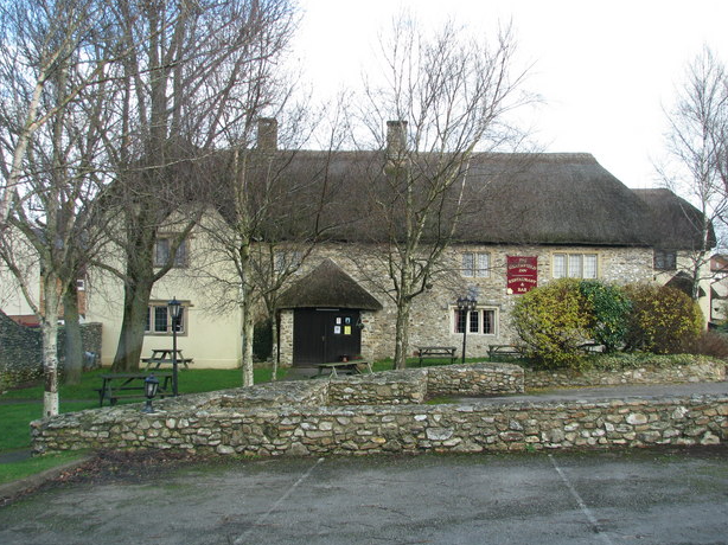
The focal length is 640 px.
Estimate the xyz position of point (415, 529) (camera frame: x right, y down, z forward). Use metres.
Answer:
(0.49, 2.45, 6.14)

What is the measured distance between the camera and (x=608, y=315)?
18.7 meters

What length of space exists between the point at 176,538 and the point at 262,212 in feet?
33.9

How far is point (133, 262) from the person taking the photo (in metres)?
18.5

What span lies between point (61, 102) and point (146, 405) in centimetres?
471

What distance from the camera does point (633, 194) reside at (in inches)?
1142

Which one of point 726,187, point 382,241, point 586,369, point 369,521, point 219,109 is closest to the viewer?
point 369,521

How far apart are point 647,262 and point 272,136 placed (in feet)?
60.4

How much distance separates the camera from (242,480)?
8.22 m

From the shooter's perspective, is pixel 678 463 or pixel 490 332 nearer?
pixel 678 463

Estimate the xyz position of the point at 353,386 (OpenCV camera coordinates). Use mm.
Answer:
(-227, 2582, 14521)

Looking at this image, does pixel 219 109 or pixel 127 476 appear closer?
pixel 127 476

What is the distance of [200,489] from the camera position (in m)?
7.81

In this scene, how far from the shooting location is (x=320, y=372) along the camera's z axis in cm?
1953

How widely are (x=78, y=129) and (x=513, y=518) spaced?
967 cm

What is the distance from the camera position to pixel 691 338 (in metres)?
20.0

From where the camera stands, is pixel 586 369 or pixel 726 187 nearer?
pixel 586 369

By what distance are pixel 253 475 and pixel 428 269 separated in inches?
456

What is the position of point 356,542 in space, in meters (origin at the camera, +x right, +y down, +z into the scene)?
(-0.07, 2.44, 5.83)

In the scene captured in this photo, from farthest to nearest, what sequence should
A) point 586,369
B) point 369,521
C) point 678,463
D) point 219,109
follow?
point 586,369 > point 219,109 > point 678,463 > point 369,521

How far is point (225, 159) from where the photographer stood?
15530 mm

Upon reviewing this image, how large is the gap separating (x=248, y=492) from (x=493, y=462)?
331 cm

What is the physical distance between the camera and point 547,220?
27.5 m
